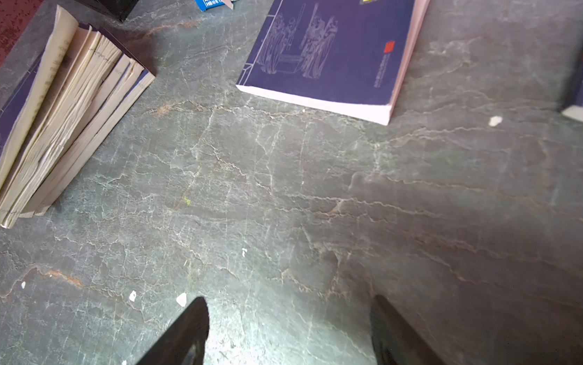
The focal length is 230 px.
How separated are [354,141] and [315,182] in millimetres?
40

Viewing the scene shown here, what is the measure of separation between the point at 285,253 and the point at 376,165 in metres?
0.085

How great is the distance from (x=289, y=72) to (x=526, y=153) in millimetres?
163

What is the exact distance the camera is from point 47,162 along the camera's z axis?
219mm

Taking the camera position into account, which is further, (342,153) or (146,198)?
(146,198)

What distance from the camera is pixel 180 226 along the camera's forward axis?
19.5 centimetres

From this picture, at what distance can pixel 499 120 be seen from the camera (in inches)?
5.79

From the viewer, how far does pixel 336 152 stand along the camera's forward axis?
0.173 m

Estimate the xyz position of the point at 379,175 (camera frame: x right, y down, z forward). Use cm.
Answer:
(5.9, -0.5, 16.0)

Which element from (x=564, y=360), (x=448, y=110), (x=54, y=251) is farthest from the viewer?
(x=54, y=251)

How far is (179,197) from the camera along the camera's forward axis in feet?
0.664

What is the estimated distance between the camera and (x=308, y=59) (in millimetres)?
188

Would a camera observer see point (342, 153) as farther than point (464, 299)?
Yes

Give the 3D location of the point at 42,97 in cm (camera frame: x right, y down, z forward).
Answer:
(-21.5, -6.8, 19.6)

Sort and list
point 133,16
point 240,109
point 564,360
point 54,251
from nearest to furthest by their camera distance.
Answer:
point 564,360 → point 240,109 → point 54,251 → point 133,16

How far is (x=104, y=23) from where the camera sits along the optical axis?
12.34 inches

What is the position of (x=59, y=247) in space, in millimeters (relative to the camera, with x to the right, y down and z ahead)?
(-230, 60, 229)

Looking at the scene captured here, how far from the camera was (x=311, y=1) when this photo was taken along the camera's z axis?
0.673ft

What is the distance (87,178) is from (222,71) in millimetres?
177

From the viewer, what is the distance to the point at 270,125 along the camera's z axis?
0.643 ft

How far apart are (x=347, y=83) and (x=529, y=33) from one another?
0.119m

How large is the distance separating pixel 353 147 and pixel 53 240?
303mm

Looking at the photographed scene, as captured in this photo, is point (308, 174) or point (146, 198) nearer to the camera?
point (308, 174)
